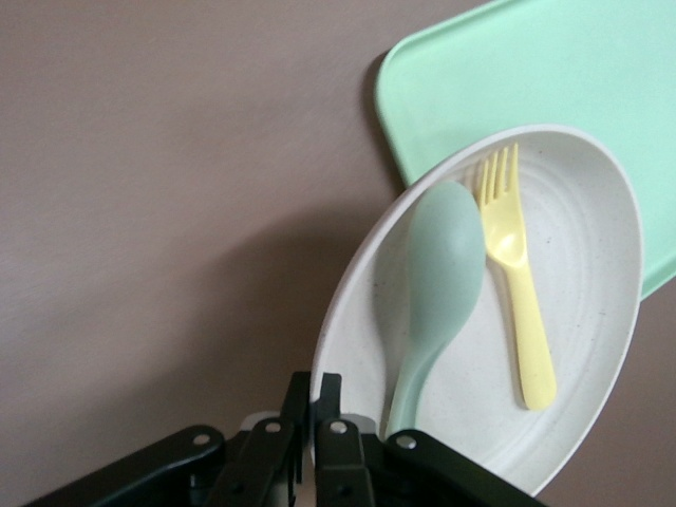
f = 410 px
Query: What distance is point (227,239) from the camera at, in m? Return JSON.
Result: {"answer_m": 0.239}
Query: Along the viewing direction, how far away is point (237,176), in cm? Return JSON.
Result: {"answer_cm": 23.5}
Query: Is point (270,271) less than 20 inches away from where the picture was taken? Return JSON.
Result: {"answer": true}
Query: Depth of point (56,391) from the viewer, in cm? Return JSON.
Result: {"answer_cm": 21.9}
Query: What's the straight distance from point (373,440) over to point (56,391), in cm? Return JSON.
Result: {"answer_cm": 19.2}
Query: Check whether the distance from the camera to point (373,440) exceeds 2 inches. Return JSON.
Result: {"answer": true}
